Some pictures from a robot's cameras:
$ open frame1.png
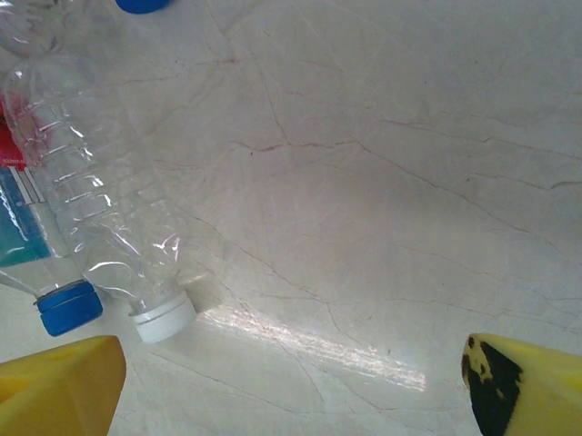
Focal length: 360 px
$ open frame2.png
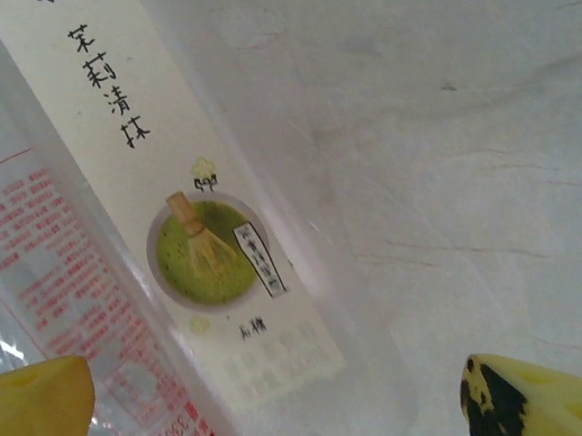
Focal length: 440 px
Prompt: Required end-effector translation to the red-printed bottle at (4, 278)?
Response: 67 mm to the left, 9 mm up, 22 mm forward

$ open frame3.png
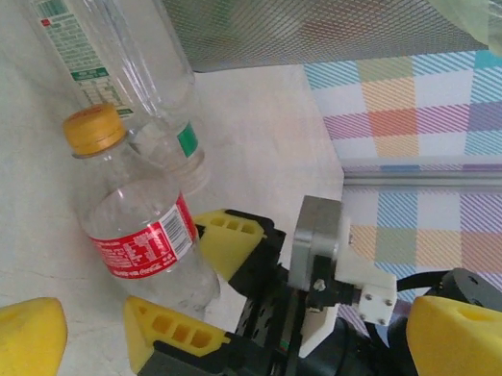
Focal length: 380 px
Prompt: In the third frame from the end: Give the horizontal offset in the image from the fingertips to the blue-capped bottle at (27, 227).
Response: 142 mm to the left

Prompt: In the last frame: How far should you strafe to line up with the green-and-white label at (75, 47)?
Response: 82 mm to the left

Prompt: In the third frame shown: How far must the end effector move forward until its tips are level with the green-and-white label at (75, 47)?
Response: ~136 mm

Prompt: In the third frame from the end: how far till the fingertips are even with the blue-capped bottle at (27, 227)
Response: ~101 mm

